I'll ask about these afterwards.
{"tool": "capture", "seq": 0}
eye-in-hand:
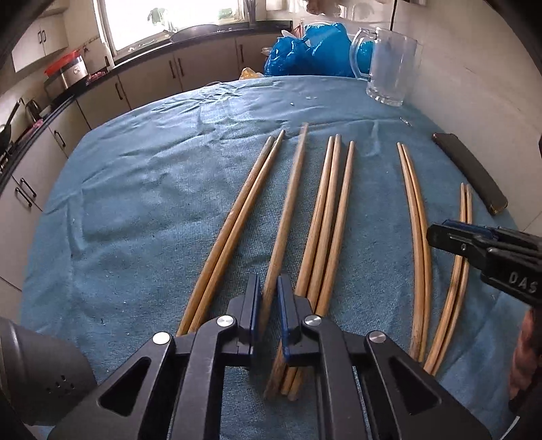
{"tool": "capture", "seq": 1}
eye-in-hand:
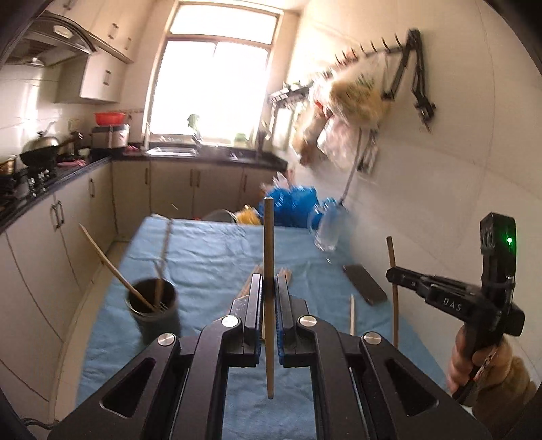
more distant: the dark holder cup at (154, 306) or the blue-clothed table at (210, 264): the blue-clothed table
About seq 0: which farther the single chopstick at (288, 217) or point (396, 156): point (396, 156)
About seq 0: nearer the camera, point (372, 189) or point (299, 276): point (299, 276)
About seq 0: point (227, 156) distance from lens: 195 mm
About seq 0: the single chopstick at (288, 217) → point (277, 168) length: 56 mm
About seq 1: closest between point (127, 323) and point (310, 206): point (127, 323)
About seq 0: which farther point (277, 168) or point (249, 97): point (249, 97)
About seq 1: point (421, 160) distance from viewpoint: 505 mm
